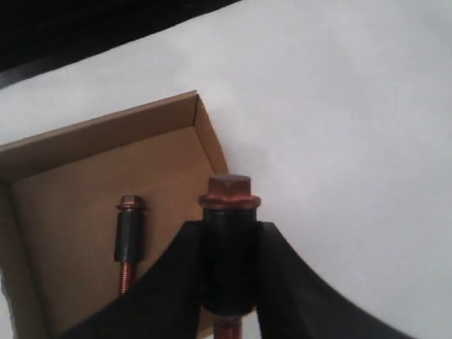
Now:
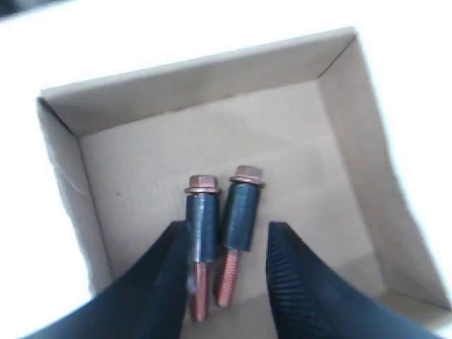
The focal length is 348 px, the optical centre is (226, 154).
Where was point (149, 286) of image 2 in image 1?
on the gripper
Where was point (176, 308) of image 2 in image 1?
on the gripper
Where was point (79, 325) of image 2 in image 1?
on the gripper
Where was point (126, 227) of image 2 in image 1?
[38, 259]
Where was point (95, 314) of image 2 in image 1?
on the gripper
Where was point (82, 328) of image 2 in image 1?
on the gripper
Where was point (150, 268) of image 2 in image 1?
on the gripper
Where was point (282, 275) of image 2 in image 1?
on the gripper
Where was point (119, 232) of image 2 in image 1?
[32, 263]
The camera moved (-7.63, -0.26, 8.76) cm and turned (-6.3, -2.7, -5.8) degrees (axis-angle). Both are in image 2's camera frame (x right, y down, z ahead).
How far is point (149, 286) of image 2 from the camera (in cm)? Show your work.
Same point in image 1: it moves with the camera, so can't triangulate
Depth by eye ≈ 7.6 cm
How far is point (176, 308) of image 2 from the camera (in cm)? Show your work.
Same point in image 1: it moves with the camera, so can't triangulate
Depth by eye ≈ 9.5 cm
